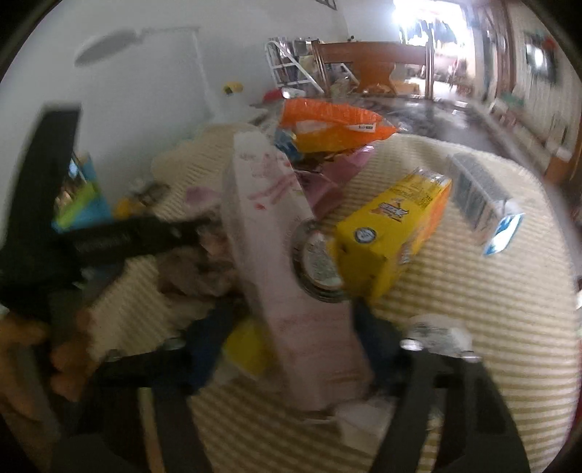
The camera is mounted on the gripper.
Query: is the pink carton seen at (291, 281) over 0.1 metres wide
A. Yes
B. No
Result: B
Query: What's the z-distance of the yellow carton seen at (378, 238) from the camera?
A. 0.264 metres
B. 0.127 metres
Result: B
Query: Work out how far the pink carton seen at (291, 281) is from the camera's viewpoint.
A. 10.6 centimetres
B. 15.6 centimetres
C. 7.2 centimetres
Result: A
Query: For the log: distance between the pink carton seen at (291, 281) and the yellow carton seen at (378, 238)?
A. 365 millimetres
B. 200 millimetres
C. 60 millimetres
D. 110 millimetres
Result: C
